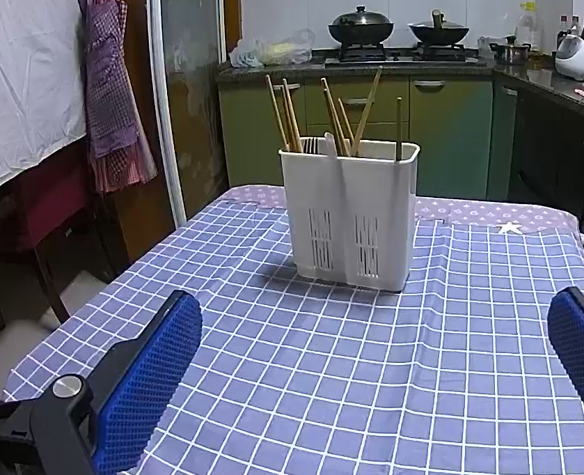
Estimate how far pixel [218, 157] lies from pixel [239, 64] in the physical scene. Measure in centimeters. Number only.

47.4

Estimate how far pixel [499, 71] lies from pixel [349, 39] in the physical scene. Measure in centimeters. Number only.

72.7

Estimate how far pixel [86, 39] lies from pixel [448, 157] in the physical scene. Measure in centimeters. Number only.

164.0

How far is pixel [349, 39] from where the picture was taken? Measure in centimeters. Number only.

187.0

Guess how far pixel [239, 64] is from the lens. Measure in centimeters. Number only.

199.9

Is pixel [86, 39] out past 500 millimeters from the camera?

yes

